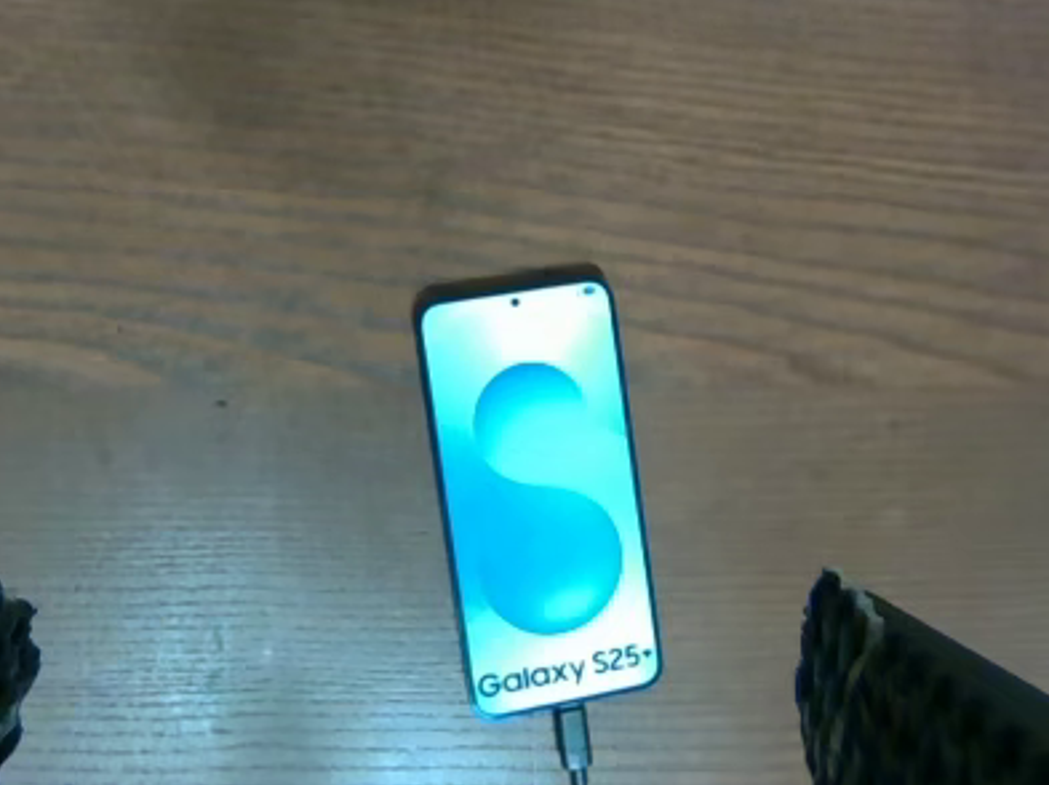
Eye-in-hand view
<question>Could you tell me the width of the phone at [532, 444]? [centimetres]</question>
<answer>Roughly 7.4 centimetres.</answer>
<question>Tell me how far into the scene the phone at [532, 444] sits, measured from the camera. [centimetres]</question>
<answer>It's roughly 31.9 centimetres from the lens.</answer>
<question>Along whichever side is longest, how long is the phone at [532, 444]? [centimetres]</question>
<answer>around 15.9 centimetres</answer>
